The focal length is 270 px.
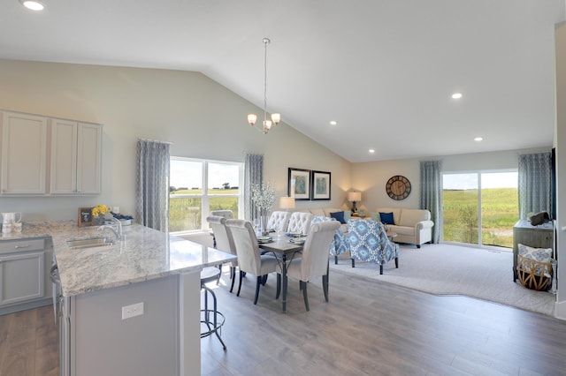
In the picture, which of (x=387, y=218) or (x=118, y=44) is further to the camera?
(x=387, y=218)

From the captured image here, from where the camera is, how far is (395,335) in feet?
8.78

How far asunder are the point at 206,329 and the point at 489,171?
7.24m

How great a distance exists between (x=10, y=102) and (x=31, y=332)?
2.80 meters

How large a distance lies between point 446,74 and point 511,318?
335 cm

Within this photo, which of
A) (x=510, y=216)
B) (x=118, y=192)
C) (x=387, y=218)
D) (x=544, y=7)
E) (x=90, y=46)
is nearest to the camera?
(x=544, y=7)

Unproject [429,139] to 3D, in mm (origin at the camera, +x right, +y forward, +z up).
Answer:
(3435, 6398, 1131)

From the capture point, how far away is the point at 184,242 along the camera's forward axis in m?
2.66

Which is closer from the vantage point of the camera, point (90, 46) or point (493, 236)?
point (90, 46)

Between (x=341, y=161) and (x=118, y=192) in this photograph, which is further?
(x=341, y=161)

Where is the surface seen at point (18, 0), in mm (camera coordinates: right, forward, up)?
(-2296, 2363, 1629)

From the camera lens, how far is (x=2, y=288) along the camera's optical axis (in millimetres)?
2938

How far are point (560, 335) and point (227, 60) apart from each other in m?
5.48

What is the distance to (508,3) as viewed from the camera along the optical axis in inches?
114

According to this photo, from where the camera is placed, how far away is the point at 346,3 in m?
3.13

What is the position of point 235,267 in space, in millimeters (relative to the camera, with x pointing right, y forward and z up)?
(-706, 4066, -1194)

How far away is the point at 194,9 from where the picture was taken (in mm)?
2928

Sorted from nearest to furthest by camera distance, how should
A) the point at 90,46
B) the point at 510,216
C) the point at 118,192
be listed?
1. the point at 90,46
2. the point at 118,192
3. the point at 510,216

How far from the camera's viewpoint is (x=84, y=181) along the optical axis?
12.2ft

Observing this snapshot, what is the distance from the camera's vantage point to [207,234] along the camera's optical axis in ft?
17.8

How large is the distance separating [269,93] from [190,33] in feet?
7.43

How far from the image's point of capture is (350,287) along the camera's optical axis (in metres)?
4.03

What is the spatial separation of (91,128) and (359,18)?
3818 mm
